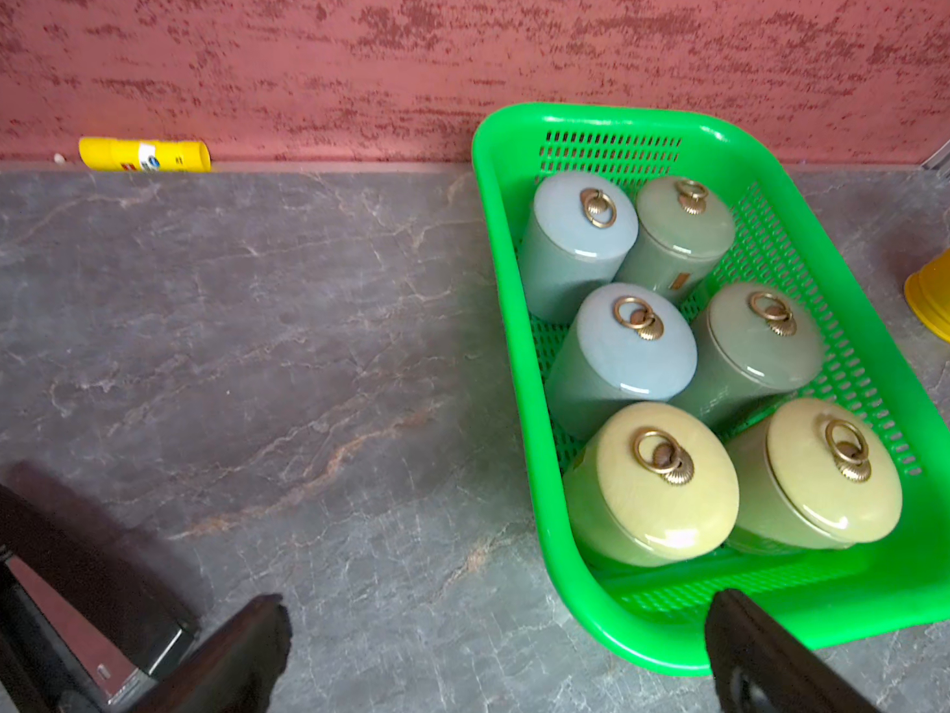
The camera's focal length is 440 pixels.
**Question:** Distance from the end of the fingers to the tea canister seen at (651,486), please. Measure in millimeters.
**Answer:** 149

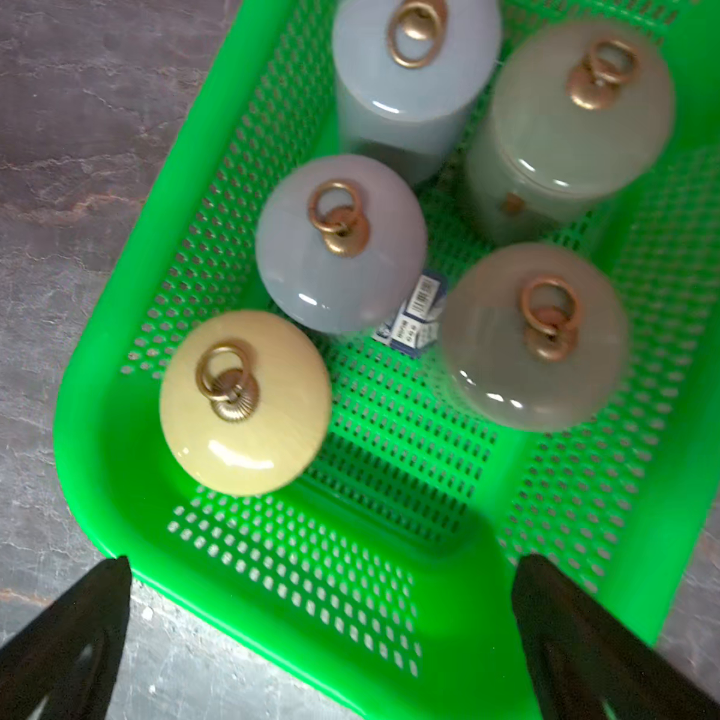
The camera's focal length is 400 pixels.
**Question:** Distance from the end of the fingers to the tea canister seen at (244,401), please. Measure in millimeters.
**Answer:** 90

